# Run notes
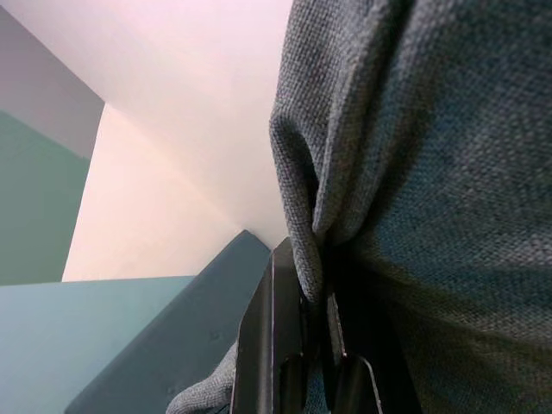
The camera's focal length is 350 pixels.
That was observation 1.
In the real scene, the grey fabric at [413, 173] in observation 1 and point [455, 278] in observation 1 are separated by two centimetres, point to point.
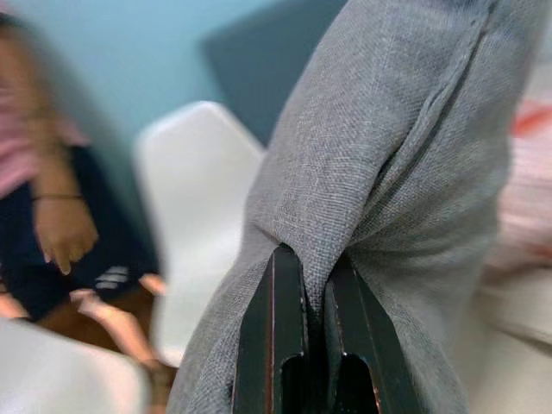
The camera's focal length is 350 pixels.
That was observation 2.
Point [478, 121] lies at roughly ten centimetres from the camera.
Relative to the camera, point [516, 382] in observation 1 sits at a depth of eight centimetres.
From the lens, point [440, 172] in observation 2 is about ten centimetres away.
